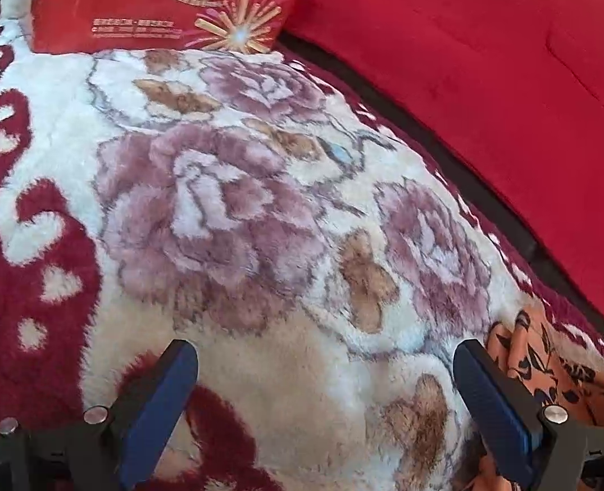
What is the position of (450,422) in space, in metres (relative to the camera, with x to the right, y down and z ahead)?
(0.082, 0.101, 0.164)

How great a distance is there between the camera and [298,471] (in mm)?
114

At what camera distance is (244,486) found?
102 mm

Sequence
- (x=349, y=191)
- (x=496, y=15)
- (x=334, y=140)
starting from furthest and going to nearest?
1. (x=496, y=15)
2. (x=334, y=140)
3. (x=349, y=191)

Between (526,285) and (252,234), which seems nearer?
(252,234)

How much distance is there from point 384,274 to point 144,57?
0.26m

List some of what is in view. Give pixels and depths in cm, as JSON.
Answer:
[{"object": "cream blanket", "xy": [225, 211], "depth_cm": 17.2}, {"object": "plain red quilt", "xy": [521, 76], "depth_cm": 34.7}]

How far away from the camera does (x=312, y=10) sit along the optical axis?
0.41 m

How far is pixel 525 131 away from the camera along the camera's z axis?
1.160ft

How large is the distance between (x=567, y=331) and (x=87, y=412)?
0.42m

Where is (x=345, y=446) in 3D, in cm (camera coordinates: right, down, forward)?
(1.7, 8.5, 12.8)

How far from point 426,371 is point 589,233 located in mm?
357

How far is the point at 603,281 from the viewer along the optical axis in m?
0.33

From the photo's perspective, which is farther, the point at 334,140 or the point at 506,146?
the point at 506,146

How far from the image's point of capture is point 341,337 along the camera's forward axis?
15.7 cm

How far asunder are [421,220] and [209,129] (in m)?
0.17

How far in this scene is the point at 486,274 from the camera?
27.2 cm

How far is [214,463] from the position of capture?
0.337 feet
